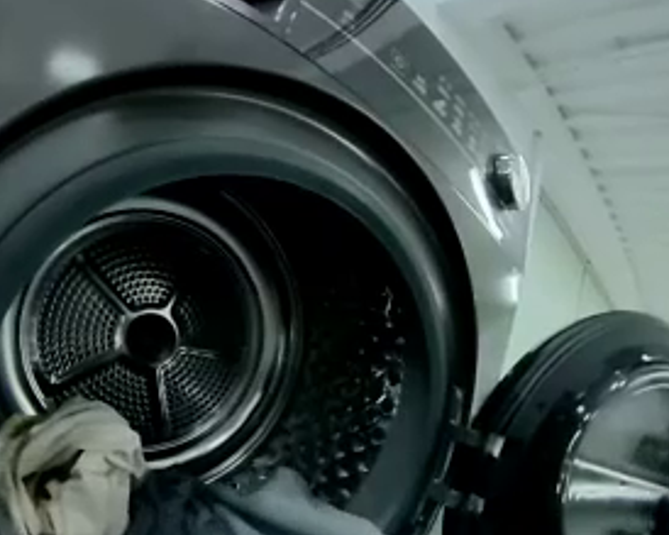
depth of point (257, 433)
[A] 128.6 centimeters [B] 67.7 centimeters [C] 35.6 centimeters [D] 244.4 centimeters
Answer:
[B] 67.7 centimeters
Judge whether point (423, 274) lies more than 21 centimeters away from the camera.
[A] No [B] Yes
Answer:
[B] Yes
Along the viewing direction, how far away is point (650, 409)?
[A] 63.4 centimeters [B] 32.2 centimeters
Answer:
[B] 32.2 centimeters
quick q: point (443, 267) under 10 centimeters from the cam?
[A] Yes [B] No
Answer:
[B] No
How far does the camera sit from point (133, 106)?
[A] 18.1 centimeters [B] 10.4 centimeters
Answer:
[A] 18.1 centimeters
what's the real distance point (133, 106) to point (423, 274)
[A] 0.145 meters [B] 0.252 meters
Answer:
[B] 0.252 meters
